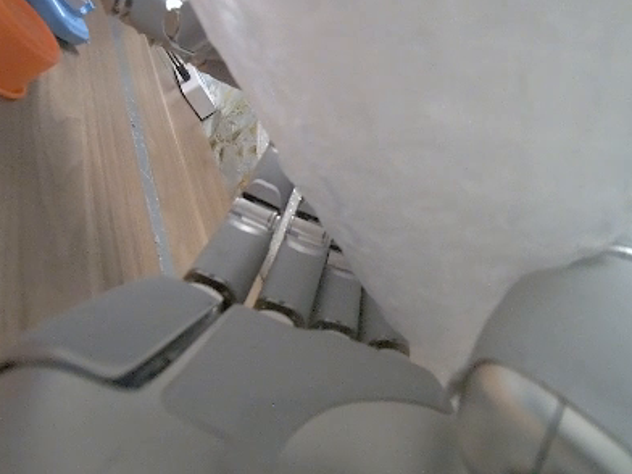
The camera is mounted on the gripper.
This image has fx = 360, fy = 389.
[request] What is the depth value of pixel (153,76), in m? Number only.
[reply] 0.715
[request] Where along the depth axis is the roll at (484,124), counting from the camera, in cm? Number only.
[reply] 5.7
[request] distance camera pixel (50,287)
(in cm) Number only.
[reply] 20.5
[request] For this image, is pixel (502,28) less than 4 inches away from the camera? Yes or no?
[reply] Yes
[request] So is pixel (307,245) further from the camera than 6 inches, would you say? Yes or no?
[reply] No
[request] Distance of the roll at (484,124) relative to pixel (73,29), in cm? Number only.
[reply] 45.1
